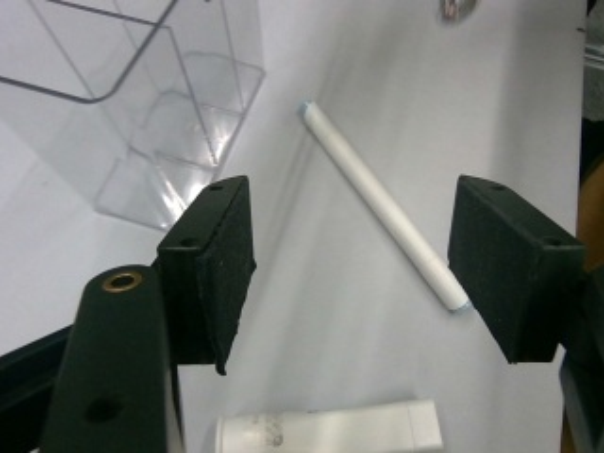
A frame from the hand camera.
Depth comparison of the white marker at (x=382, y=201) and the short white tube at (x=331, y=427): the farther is the white marker.
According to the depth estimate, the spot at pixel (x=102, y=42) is 16.6cm from the camera.
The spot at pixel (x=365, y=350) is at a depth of 19.4cm.
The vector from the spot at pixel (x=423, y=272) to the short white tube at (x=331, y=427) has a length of 8.6cm.
